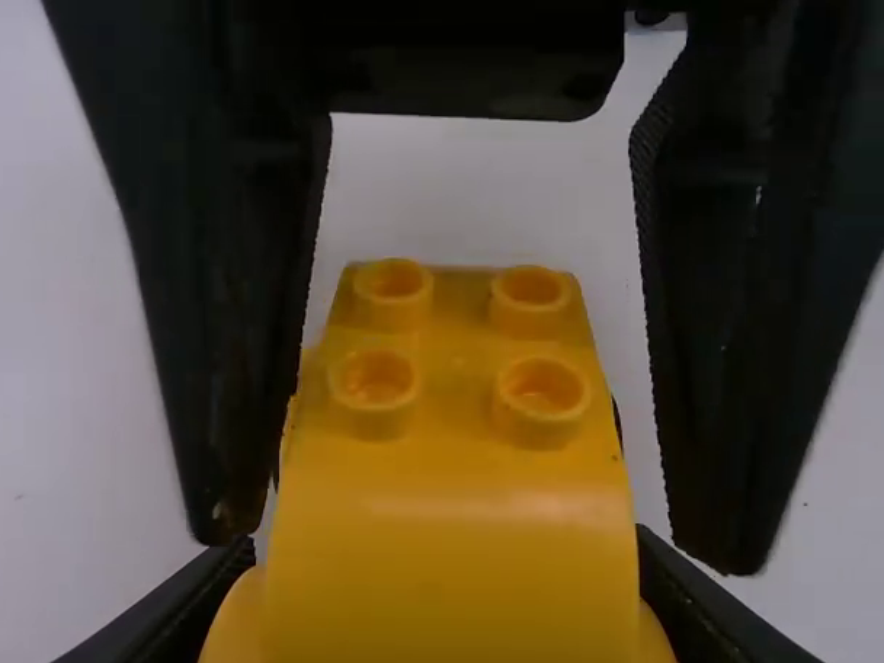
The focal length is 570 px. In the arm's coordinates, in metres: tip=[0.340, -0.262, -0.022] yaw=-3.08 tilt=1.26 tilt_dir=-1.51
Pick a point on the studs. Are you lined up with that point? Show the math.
Studs: pixel (541, 388)
Where the gripper would land if lowered straight down: (434, 560)
Offset right in the picture ~ 0.011 m
Offset up in the picture ~ -0.005 m (measured in the arm's xy plane; from this camera angle, the point appears above the landing spot)
Picture right, in the arm's axes = (cos(yaw), sin(yaw)) = (cos(-3.08), sin(-3.08)) = (-0.998, -0.062)
Picture up, in the arm's axes = (-sin(yaw), cos(yaw)) = (0.062, -0.998)
Move = offset right * picture right + offset up * picture up = 0.011 * (-0.998, -0.062) + (-0.005) * (0.062, -0.998) = (-0.011, 0.004) m
New position = tip + move = (0.340, -0.262) + (-0.011, 0.004) = (0.329, -0.258) m
Distance to move = sqrt((-0.011)**2 + 0.004**2) = 0.012 m
Lined up (within 0.02 m)? 0.012 < 0.02, so yes
